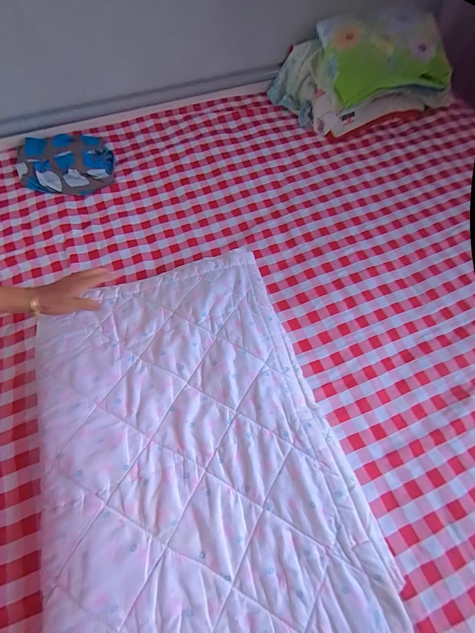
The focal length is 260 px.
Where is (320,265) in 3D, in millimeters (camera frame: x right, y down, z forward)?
(205, -124, 639)

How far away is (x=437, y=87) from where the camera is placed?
0.801m

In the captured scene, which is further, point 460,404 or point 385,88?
point 385,88

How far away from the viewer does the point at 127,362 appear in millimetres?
458

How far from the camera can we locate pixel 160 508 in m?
0.369

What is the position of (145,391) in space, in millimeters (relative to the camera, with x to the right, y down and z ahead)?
(-157, 129, 439)

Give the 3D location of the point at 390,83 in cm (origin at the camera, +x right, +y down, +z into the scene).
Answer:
(45.3, -68.7, 77.1)

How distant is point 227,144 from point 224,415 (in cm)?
78.0

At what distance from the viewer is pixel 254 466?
0.396 m

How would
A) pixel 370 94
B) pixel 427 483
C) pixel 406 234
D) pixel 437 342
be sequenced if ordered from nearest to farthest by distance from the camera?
pixel 427 483, pixel 437 342, pixel 406 234, pixel 370 94

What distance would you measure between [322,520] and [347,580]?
0.071 meters

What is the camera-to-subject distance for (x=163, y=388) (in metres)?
0.442

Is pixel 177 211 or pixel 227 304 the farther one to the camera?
pixel 177 211

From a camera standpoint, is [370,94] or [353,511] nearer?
[353,511]

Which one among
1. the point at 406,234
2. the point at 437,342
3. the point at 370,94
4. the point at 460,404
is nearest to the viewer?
the point at 460,404

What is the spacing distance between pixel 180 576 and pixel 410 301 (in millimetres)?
670

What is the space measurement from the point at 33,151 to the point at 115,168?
9.90 inches

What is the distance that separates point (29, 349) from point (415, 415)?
2.684ft

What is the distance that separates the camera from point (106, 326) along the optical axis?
1.606 ft

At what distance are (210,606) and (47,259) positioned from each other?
2.437ft

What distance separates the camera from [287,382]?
1.507ft

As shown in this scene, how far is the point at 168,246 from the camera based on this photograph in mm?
673

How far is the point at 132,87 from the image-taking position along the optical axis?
0.819 metres
